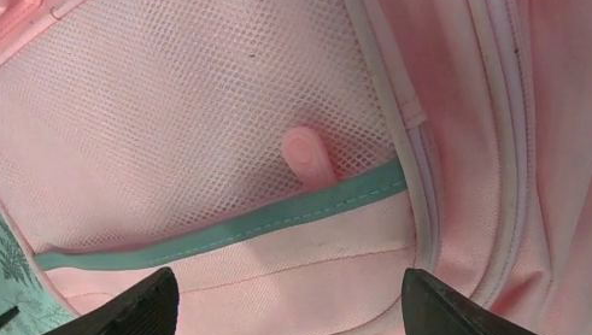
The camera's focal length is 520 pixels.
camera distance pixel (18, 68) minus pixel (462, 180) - 4.8 cm
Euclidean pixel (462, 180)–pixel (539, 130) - 2.7 cm
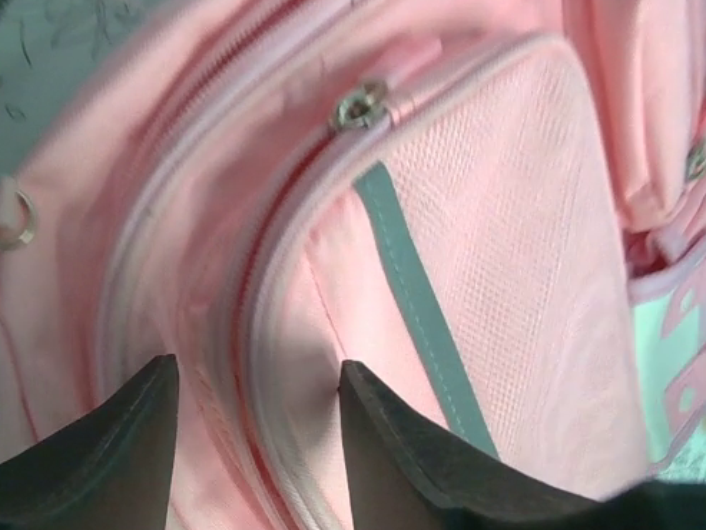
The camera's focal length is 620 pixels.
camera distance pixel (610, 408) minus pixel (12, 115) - 8.3 cm
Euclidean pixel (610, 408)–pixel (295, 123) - 17.5 cm
